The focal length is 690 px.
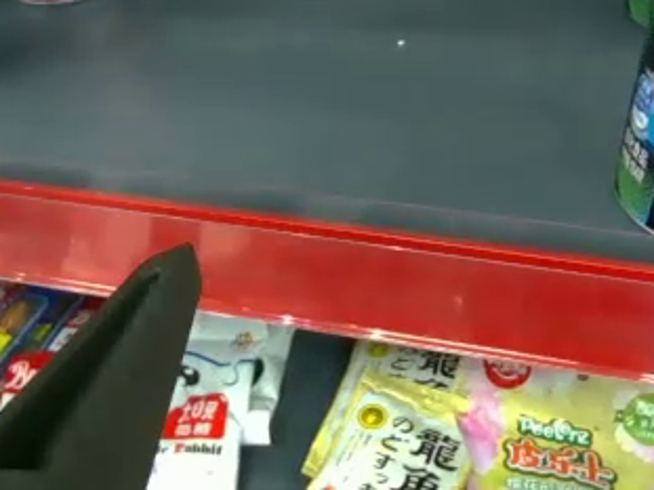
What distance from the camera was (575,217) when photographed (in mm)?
212

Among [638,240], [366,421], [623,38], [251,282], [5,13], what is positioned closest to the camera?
[638,240]

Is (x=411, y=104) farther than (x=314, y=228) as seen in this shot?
Yes

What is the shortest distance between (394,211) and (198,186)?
7.1cm

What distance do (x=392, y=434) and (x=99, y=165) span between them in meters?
0.415

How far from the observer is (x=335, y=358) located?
2.308 feet

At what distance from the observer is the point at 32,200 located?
0.271m

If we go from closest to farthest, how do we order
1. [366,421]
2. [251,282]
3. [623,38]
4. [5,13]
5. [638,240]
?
[638,240] → [251,282] → [623,38] → [5,13] → [366,421]

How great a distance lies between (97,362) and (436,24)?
11.12 inches

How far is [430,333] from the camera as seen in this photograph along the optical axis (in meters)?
0.229

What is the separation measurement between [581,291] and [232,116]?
15.4cm

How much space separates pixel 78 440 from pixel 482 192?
0.168m

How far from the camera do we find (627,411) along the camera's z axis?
1.368 feet

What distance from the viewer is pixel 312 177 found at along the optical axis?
24.5 cm

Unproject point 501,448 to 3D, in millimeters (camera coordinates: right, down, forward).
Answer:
(124, 145, 472)

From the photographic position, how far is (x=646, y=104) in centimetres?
19.2

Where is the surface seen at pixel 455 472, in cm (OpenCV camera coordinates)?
(11.0, 19.5, 57.2)

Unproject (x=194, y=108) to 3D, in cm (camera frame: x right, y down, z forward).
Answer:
(-5.3, -5.5, 29.5)

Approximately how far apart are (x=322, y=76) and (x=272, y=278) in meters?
0.106

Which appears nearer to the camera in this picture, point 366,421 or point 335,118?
point 335,118

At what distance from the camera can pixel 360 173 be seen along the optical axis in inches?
9.61

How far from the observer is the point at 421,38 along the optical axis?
327mm

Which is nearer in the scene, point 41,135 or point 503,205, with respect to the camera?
point 503,205
